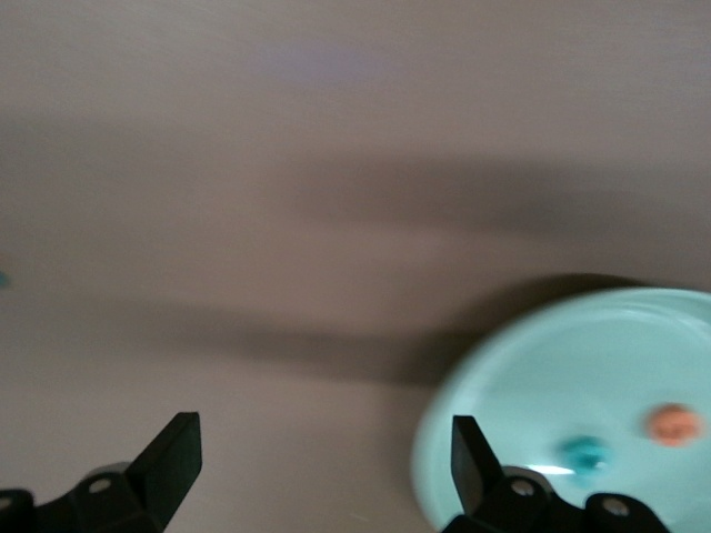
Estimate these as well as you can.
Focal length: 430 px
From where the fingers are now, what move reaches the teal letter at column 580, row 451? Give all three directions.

5 inches to the right; 2 inches down; 3 inches forward

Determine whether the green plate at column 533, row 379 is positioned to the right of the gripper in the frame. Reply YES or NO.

YES

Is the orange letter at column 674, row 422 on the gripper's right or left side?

Right

